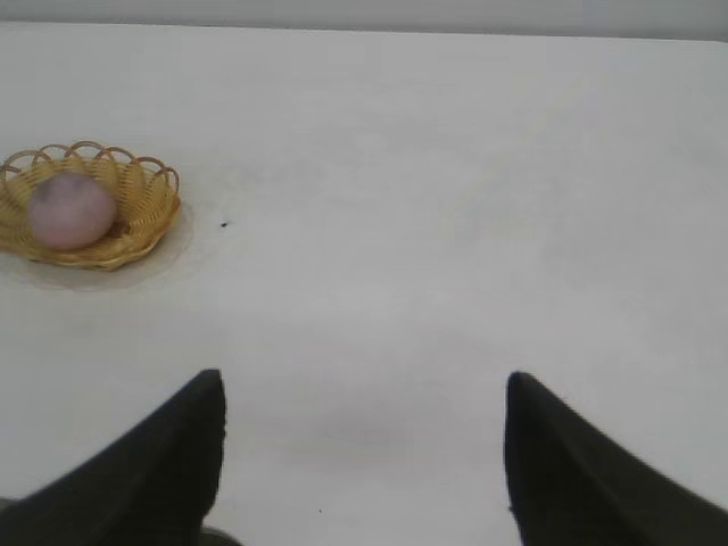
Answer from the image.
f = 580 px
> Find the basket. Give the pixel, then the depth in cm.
(148, 211), 43 centimetres
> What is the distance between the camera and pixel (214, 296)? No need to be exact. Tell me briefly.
By my estimate, pixel (214, 296) is 40 centimetres from the camera.
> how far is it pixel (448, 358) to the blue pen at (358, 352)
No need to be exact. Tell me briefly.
I can't spot any blue pen.
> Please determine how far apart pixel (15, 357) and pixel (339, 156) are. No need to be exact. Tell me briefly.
Straight-line distance, pixel (15, 357) to pixel (339, 156): 27 centimetres.
